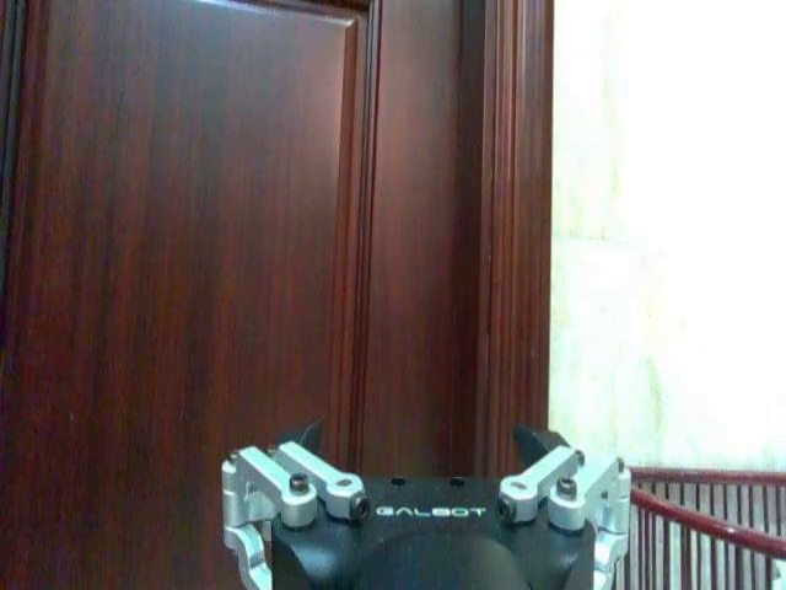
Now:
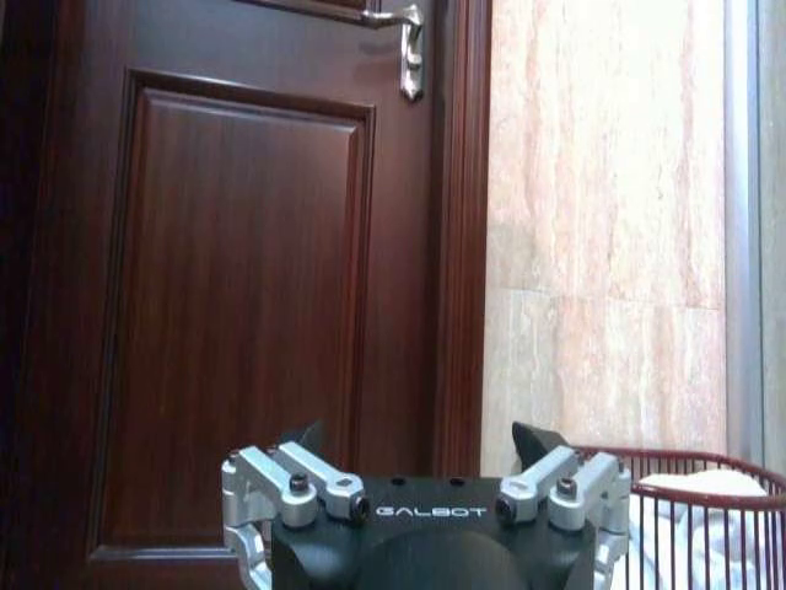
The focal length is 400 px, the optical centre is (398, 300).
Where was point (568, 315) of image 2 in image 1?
[665, 276]
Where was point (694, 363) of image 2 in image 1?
out of view
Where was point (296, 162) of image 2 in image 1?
[269, 65]
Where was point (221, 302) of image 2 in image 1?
[161, 264]
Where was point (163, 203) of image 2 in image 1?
[74, 119]
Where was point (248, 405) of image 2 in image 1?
[202, 411]
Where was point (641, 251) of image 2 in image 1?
[766, 185]
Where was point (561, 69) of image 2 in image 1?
out of view
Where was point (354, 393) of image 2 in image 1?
[354, 393]
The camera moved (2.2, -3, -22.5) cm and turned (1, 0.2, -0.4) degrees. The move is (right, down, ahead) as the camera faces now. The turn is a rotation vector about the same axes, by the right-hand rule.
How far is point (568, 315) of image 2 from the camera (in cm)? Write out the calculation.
Same point in image 1: (665, 276)
Lens distortion: small
Corrected for the turn = (665, 276) rotated by (-1, -0.2, 0.4) degrees = (663, 285)
Parallax in x = 663 - 568 = 95 px
Pixels from centre = 663 - 398 = 265 px
Depth = (focal length * move right - pixels from centre * move ahead) / parallax = (400 * 2.2 - 265 * (-22.5)) / 95 = (880 - (-5962.5)) / 95 = 6842.5 / 95 = 72.0 cm
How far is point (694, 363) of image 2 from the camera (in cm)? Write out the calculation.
Same point in image 1: out of view, so can't triangulate
Depth by eye ~ 74.8 cm
